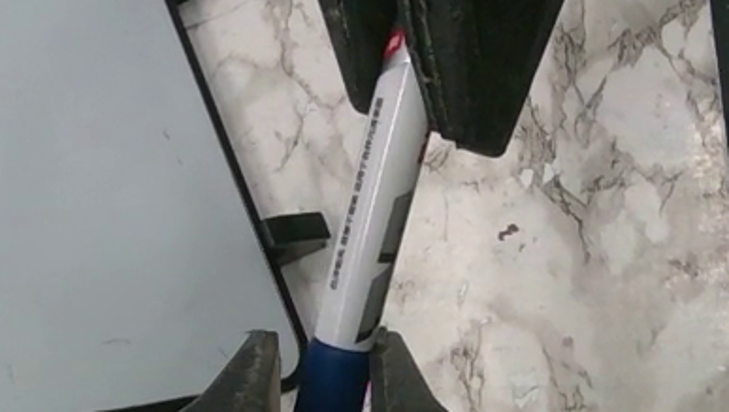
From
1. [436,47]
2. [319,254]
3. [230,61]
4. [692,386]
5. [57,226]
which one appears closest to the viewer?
[436,47]

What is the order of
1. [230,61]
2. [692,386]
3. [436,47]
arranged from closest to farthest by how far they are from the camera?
[436,47] < [692,386] < [230,61]

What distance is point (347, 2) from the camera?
12.1 centimetres

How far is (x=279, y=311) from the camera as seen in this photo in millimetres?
332

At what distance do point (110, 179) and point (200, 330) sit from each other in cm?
6.8

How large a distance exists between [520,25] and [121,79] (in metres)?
0.261

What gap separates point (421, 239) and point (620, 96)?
0.108 meters

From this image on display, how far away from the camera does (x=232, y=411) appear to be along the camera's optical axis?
4.00 inches

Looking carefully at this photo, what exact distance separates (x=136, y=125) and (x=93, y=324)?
0.098 meters

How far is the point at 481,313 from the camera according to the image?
342 mm

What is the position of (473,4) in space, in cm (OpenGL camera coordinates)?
(1.5, 2.8, -11.4)

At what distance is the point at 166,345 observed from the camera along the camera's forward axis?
0.287 metres

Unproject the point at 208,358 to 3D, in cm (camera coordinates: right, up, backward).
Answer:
(-5.7, -5.6, -29.6)

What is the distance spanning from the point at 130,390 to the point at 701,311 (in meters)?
0.220

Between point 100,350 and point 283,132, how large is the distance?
156 mm

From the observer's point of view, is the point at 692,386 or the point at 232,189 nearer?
the point at 692,386

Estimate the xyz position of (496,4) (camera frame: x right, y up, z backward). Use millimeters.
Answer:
(19, 28, -117)

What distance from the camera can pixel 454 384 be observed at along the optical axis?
0.335m

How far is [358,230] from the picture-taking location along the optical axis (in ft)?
0.415

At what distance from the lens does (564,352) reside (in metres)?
0.330

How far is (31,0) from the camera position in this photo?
1.112 feet

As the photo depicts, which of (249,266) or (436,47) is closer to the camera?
(436,47)

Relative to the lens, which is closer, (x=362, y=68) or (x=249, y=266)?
(x=362, y=68)
